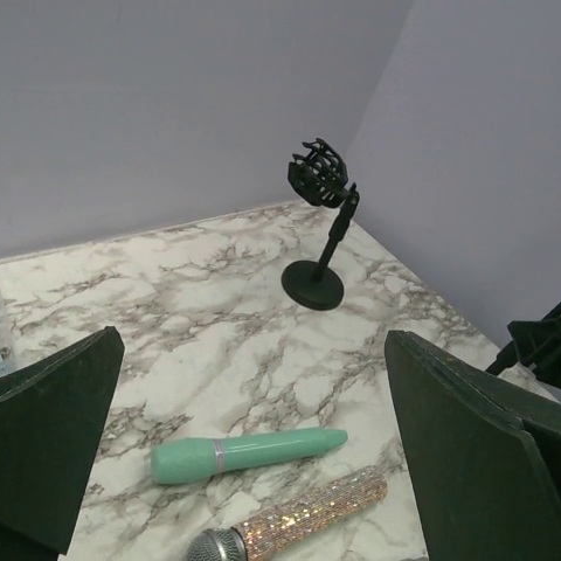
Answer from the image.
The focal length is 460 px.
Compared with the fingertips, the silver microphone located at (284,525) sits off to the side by 15 millimeters to the right.
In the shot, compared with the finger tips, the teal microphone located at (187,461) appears lower.
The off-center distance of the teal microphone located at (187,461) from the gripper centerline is 82 millimeters to the left.
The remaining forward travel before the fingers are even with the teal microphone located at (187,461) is 79 millimeters.
